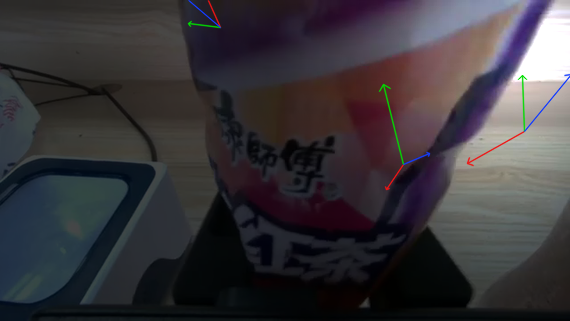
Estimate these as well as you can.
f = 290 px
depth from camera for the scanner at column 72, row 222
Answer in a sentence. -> The distance from the camera to the scanner at column 72, row 222 is 14.8 cm.
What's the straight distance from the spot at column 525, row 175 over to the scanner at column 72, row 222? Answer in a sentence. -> The 3D distance between the spot at column 525, row 175 and the scanner at column 72, row 222 comes to 35.4 cm.
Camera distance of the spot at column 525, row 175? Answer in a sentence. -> Along the camera's viewing axis, the spot at column 525, row 175 is 27.0 cm out.
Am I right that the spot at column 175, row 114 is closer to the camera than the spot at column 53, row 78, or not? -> yep
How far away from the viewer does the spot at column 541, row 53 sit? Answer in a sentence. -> From where the picture was taken, the spot at column 541, row 53 is about 40.8 cm away.
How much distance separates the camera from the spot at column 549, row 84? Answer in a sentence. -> The scene depth at the spot at column 549, row 84 is 41.1 cm.
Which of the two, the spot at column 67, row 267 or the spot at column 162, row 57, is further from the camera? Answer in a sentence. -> Ranking the spot at column 67, row 267 and the spot at column 162, row 57 by depth, the farther comes out as the spot at column 162, row 57.
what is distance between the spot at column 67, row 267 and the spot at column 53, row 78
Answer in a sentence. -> As the crow flies, the spot at column 67, row 267 to the spot at column 53, row 78 is 46.2 cm.
